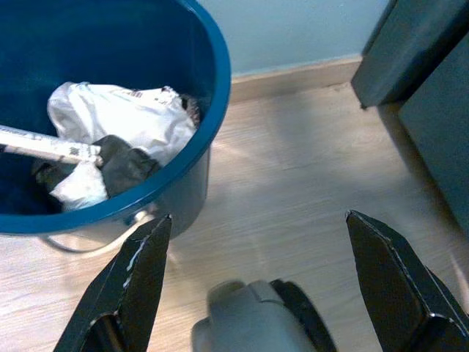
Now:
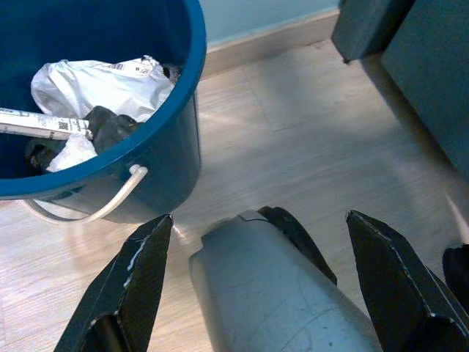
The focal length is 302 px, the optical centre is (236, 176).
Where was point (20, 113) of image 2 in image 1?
[34, 136]
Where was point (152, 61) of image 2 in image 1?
[171, 92]
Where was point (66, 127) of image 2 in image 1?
[77, 153]
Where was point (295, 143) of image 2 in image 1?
[304, 184]
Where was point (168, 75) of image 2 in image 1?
[186, 107]
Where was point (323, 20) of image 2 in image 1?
[345, 65]
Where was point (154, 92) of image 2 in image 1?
[170, 125]
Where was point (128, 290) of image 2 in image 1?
on the gripper
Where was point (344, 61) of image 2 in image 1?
[361, 107]
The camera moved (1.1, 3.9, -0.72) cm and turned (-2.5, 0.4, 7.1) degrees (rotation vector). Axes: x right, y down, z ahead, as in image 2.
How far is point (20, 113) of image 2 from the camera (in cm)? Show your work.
Same point in image 1: (34, 136)
Lens distortion: small
Corrected for the turn = (34, 136) rotated by (2.5, -0.4, -7.1) degrees = (26, 148)
Shift in y = 148 - 113 = 35 px
Pixels from centre = 148 - 176 = -28 px
Depth = (focal length * move down - pixels from centre * move ahead) / shift = (302 * 3.9 - (-28) * (-0.72)) / 35 = (1177.8 - 20.16) / 35 = 1157.64 / 35 = 33.1 cm
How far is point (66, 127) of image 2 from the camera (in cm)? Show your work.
Same point in image 1: (77, 153)
Lens distortion: small
Corrected for the turn = (77, 153) rotated by (2.5, -0.4, -7.1) degrees = (71, 160)
Shift in y = 160 - 127 = 33 px
Pixels from centre = 160 - 176 = -16 px
Depth = (focal length * move down - pixels from centre * move ahead) / shift = (302 * 3.9 - (-16) * (-0.72)) / 33 = (1177.8 - 11.52) / 33 = 1166.28 / 33 = 35.3 cm
